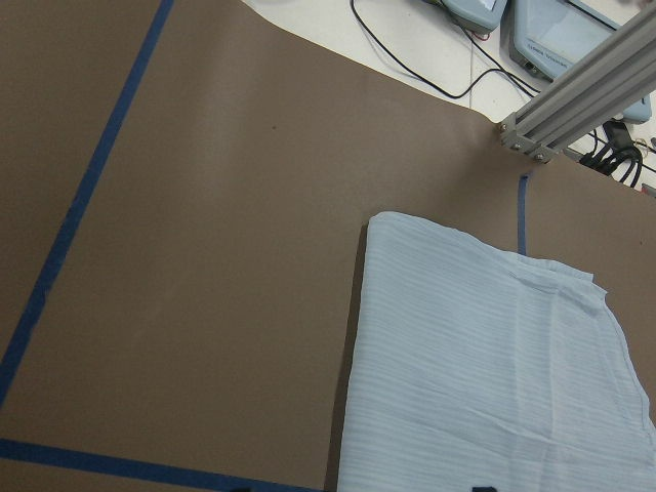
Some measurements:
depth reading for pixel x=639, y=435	18.2 inches
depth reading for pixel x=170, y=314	13.2 inches
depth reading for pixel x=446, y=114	20.4 inches
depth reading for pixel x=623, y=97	17.5 inches
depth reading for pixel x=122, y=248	13.3 inches
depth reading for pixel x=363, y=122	18.4 inches
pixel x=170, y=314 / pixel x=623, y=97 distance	17.4 inches
